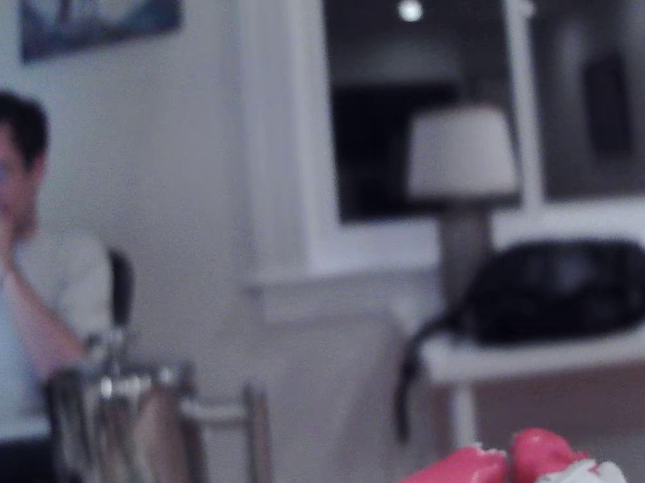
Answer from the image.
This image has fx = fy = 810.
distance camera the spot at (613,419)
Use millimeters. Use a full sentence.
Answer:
The z-distance from the camera to the spot at (613,419) is 1808 millimeters.
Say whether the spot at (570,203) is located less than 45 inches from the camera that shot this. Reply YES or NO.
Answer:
NO.
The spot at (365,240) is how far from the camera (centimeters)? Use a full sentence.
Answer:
Along the camera's viewing axis, the spot at (365,240) is 186.5 centimeters out.
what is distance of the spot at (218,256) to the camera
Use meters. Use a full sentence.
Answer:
In camera coordinates, the spot at (218,256) has a depth of 1.883 meters.
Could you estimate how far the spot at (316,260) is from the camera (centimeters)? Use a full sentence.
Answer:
From where the picture was taken, the spot at (316,260) is about 186.8 centimeters away.
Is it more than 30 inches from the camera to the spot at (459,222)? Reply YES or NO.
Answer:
YES.
